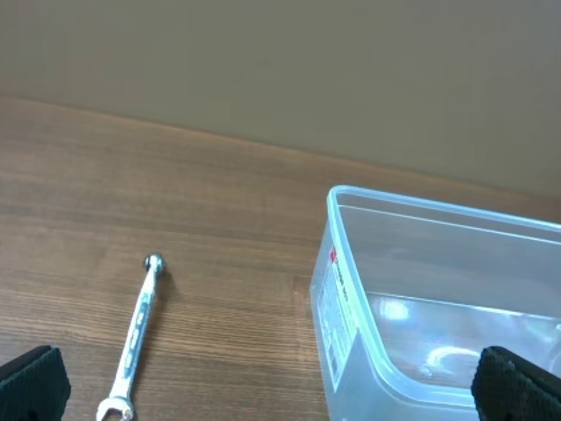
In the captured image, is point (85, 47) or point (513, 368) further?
point (85, 47)

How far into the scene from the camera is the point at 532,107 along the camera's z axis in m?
0.608

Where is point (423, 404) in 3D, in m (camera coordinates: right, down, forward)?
(0.063, 0.086, 0.190)

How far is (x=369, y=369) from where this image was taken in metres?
0.206

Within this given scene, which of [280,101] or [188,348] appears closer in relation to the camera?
[188,348]

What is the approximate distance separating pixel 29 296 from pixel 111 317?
60mm

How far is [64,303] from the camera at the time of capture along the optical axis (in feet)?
0.992

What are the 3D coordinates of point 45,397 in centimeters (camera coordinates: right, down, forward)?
(-4.8, 3.8, 8.6)

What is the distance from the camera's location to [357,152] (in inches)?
25.05

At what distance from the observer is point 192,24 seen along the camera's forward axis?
1.748 ft

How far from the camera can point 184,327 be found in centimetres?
31.0

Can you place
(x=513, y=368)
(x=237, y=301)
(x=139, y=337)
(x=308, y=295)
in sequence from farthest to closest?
(x=308, y=295) → (x=237, y=301) → (x=139, y=337) → (x=513, y=368)

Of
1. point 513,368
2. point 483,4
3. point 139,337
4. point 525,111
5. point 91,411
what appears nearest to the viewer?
point 513,368

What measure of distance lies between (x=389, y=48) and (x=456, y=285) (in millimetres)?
325

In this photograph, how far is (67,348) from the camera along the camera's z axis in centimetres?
27.2

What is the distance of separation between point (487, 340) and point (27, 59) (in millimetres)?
611

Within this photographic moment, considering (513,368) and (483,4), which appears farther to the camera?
(483,4)

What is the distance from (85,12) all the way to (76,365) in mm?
437

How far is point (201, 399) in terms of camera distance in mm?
266

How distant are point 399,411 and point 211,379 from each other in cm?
12.9

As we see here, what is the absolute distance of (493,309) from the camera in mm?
405

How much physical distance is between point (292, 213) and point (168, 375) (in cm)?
24.0

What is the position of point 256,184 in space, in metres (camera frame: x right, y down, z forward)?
(-0.029, -0.031, 0.511)
